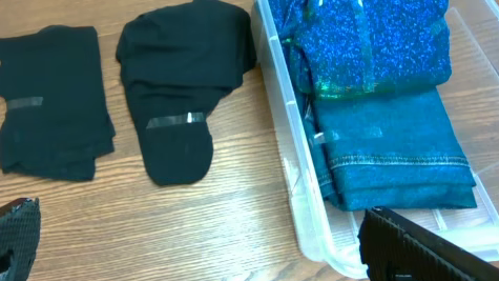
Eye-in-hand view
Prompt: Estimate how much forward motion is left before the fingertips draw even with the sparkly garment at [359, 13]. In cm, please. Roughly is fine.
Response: About 32 cm

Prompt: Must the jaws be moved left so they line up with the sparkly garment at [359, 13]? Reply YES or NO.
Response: NO

